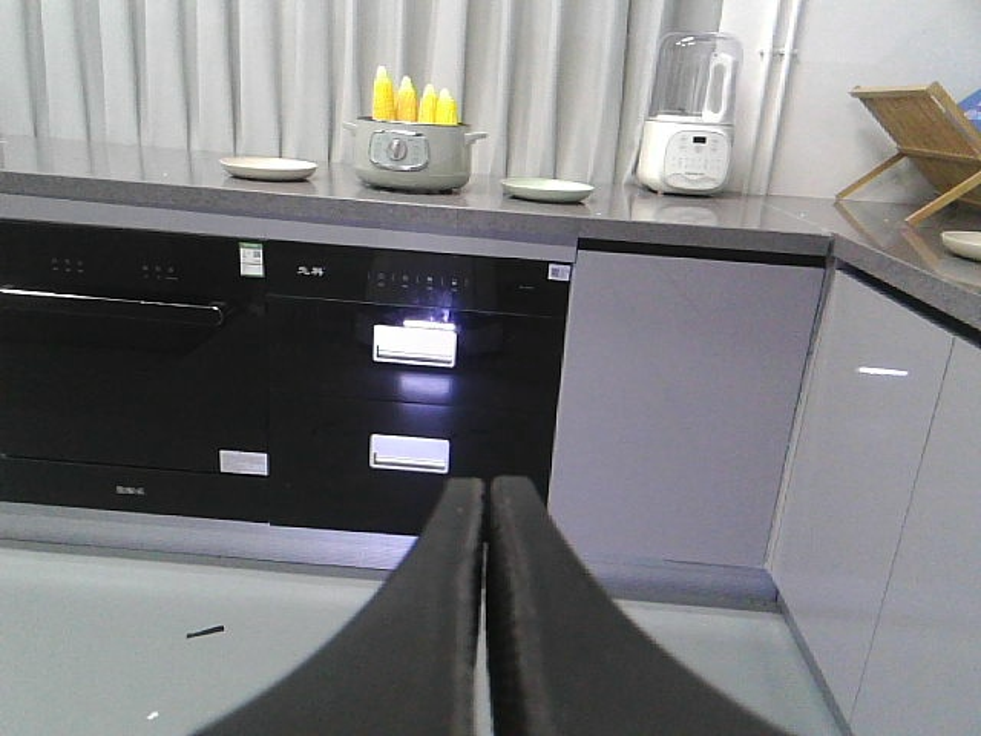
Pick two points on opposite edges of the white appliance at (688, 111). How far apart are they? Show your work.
True size ~ 20.5 cm
Opposite edges: (650, 106), (731, 118)
Apparent size = sqrt((731 - 650)**2 + (118 - 106)**2) = 82 px
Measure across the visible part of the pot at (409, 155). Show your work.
True size ~ 24.5 cm
Opposite edges: (354, 151), (470, 160)
Apparent size = sqrt((470 - 354)**2 + (160 - 151)**2) = 116 px
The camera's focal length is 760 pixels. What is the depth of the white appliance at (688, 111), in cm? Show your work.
Depth = focal length * true size / apparent size = 760 * 20.5 / 82 = 190.0 cm
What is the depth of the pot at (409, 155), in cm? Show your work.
Depth = focal length * true size / apparent size = 760 * 24.5 / 116 = 160.5 cm
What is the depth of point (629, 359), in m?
1.477
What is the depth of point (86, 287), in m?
1.509
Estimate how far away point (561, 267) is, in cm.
141.6
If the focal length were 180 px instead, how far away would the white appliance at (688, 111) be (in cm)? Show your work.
Depth = focal length * true size / apparent size = 180 * 20.5 / 82 = 45.0 cm
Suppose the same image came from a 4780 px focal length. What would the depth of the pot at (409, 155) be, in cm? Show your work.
Depth = focal length * true size / apparent size = 4780 * 24.5 / 116 = 1009.6 cm
